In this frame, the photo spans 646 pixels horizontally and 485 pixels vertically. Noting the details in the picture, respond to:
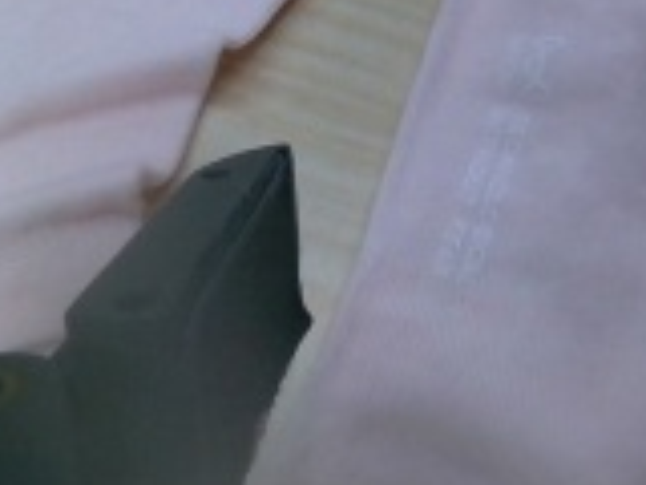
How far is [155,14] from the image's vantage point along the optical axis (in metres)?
0.163

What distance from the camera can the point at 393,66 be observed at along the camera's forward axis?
0.150m

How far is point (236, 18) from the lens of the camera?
6.29 inches

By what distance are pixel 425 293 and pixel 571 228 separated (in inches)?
0.98

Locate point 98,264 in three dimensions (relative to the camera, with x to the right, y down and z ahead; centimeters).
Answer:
(-3.3, 0.3, 14.5)

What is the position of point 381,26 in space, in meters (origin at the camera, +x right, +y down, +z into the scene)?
(0.011, -0.038, 0.154)

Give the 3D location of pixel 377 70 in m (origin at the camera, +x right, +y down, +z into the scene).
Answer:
(0.010, -0.030, 0.150)

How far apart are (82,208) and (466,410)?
69 millimetres

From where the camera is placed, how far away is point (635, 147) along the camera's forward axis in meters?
0.121

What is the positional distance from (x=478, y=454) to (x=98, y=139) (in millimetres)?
81

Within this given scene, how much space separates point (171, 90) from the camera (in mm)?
156

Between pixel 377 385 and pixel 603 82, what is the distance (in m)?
0.056

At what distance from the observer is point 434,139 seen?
0.132m

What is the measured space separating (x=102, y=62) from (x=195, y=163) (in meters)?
0.028

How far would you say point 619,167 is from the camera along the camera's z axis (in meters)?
0.119

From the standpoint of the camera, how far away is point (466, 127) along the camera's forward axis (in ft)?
0.422

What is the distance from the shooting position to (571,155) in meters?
0.121
